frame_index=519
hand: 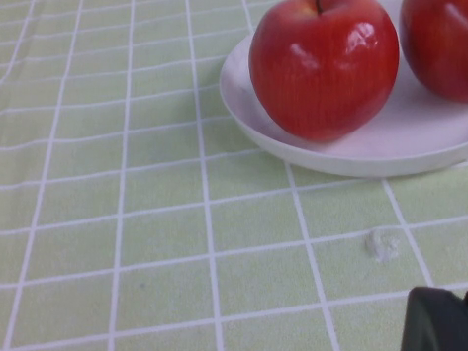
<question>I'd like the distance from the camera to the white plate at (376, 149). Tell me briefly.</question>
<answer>Maybe 0.344m.</answer>
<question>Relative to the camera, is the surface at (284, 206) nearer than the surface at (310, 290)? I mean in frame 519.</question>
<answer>No</answer>
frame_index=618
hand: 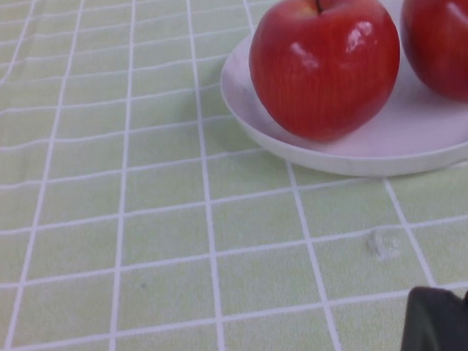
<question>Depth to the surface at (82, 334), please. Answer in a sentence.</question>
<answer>I'd estimate 0.270m.</answer>
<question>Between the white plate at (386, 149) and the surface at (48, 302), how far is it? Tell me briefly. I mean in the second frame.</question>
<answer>About 0.199m.</answer>
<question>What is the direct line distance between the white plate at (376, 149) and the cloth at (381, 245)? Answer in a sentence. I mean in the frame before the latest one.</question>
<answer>They're about 0.073m apart.</answer>
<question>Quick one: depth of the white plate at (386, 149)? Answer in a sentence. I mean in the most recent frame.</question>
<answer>I'd estimate 0.342m.</answer>
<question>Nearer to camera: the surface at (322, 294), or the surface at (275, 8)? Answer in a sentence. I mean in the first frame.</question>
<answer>That would be the surface at (322, 294).</answer>
